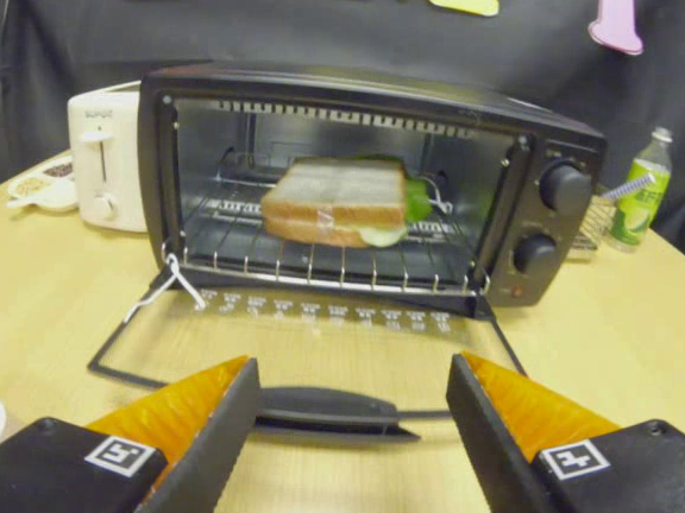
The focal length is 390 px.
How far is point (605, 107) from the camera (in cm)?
71.1
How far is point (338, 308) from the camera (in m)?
0.306
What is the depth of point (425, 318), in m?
0.303
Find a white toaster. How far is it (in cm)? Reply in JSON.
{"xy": [105, 108], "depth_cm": 29.2}
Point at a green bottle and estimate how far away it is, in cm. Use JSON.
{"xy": [639, 206], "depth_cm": 44.4}
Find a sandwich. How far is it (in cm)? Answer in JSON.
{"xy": [337, 203], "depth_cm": 26.8}
